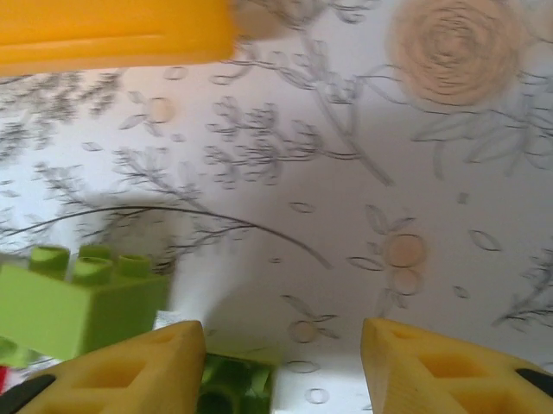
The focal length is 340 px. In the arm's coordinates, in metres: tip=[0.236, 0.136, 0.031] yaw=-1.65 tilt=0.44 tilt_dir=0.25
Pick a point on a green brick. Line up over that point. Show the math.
Green brick: at (234, 389)
Spot straight below the gripper: (291, 311)
Gap right in the image ~ -0.016 m
Gap up in the image ~ -0.020 m
Image right, in the arm's axes = (cos(yaw), sin(yaw)) = (cos(-1.65), sin(-1.65)) = (-0.079, -0.997)
Image up, in the arm's axes = (-sin(yaw), cos(yaw)) = (0.997, -0.079)
Move = gap right * image right + gap up * image up = -0.016 * (-0.079, -0.997) + (-0.020) * (0.997, -0.079) = (-0.019, 0.018) m
New position = tip + move = (0.236, 0.136) + (-0.019, 0.018) = (0.217, 0.154) m
Length of the move = sqrt((-0.019)**2 + 0.018**2) = 0.026 m
Lined up to begin with (within 0.02 m)? 0.026 >= 0.02, so no
